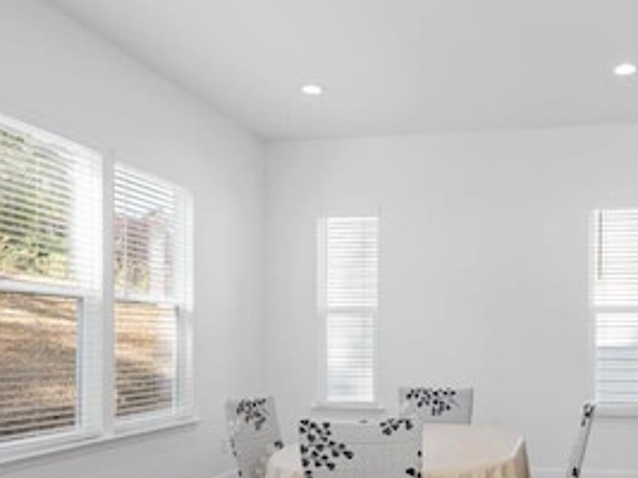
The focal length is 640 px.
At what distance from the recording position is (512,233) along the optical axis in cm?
522

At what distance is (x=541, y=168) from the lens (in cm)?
520

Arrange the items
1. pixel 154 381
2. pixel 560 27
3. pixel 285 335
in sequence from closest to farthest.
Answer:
pixel 560 27 → pixel 154 381 → pixel 285 335

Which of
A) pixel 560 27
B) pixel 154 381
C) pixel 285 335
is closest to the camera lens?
pixel 560 27

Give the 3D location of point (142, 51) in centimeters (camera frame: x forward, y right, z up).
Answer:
(447, -100, 109)

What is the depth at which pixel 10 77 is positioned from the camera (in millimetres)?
3738

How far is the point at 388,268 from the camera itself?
219 inches

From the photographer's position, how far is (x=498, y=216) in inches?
208

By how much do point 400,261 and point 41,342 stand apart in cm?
278

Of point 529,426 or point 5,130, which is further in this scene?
point 529,426

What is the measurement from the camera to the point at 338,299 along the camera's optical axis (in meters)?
5.72

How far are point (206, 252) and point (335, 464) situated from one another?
3158 mm

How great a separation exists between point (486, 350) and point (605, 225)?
1.42m

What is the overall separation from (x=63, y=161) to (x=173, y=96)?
1.11 m

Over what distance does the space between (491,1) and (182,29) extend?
1750mm

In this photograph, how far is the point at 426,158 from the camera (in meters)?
5.56

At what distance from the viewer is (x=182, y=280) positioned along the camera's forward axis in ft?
16.3

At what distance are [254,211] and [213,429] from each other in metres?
1.88

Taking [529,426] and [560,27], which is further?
[529,426]

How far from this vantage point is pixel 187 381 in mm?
4856

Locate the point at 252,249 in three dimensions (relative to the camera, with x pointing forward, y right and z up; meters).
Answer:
(5.80, -0.51, -0.13)

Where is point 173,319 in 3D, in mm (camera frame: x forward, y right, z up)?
(4829, -968, -598)

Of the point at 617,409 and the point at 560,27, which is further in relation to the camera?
the point at 617,409
